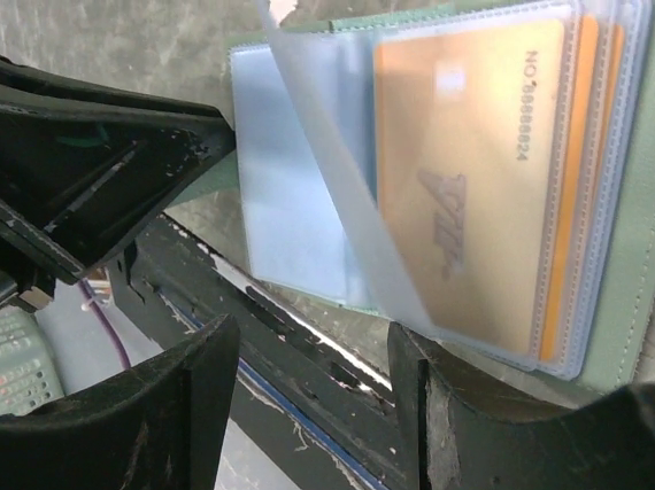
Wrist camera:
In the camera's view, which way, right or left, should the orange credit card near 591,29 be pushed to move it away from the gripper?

Right

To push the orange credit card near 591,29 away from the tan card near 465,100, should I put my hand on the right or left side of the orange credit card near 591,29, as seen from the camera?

Left

